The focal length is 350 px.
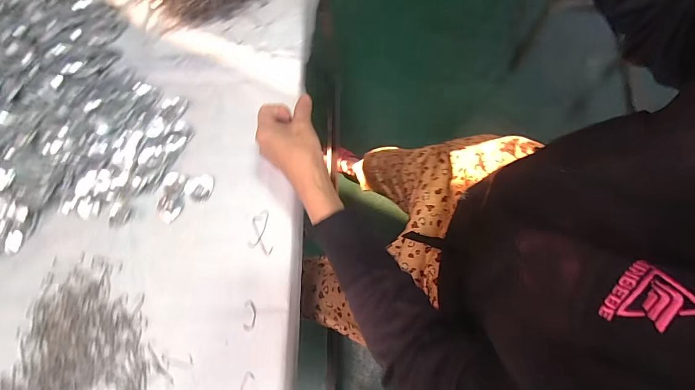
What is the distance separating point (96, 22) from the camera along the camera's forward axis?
56.5cm

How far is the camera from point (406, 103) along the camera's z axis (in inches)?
61.48

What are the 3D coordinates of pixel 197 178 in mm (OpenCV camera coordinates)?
(-207, -23, 484)

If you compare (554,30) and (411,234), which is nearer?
(411,234)

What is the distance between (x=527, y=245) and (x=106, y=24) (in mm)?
683

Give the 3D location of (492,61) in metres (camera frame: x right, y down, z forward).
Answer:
(0.600, -0.552, 1.448)

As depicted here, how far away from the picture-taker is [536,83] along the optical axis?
59.17 inches

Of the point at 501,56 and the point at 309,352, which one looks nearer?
the point at 309,352

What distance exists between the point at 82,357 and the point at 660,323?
56.0 cm

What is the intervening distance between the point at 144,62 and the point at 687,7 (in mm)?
667

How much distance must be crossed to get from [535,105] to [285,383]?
5.298 feet

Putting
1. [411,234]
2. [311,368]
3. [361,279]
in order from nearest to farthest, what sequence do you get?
[361,279], [411,234], [311,368]

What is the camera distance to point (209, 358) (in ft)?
1.387

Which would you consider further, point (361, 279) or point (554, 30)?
point (554, 30)

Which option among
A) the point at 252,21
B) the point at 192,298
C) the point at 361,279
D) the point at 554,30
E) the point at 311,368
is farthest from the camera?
the point at 554,30

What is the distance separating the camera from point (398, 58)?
147.2 centimetres

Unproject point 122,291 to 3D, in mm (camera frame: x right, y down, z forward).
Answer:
(-291, 126, 453)

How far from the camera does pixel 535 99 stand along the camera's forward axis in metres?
1.550

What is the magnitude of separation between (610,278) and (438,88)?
146.9 centimetres

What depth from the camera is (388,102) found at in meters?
1.557

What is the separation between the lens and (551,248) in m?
0.195

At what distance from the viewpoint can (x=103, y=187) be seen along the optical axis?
489 mm

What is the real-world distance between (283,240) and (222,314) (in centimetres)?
11.6
